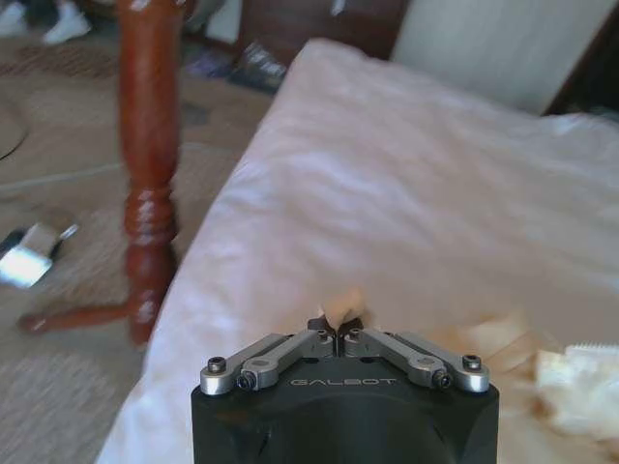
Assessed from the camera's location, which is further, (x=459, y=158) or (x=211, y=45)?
(x=211, y=45)

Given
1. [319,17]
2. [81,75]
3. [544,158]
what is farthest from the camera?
[319,17]

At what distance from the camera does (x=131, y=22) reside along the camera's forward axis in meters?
0.489

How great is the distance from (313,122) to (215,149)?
1195 millimetres

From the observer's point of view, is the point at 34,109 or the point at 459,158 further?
the point at 34,109

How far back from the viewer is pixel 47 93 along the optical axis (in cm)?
190.6

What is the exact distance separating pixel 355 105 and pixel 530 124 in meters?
0.860

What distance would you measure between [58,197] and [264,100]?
5.309ft

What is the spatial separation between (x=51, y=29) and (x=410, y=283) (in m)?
2.992

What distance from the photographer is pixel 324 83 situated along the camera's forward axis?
43.41 inches

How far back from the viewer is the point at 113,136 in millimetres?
1712

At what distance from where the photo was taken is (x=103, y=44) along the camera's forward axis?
2.608 m

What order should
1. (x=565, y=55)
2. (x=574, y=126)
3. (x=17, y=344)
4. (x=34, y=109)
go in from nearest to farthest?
(x=17, y=344), (x=574, y=126), (x=34, y=109), (x=565, y=55)

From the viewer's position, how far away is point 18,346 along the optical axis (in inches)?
35.82

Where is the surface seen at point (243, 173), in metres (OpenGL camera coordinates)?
(-0.115, 0.106, -0.642)

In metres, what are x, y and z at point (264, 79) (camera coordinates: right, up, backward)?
(-0.340, 1.135, -2.752)

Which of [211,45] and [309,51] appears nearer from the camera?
[309,51]

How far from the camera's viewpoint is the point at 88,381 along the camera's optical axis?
2.914 ft

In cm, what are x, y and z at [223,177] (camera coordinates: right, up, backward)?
(-39.7, 26.8, -173.1)

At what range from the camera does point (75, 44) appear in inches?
97.68

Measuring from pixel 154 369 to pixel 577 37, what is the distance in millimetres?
3915

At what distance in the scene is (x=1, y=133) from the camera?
5.067 ft

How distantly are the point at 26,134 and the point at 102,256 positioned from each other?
83.0 cm
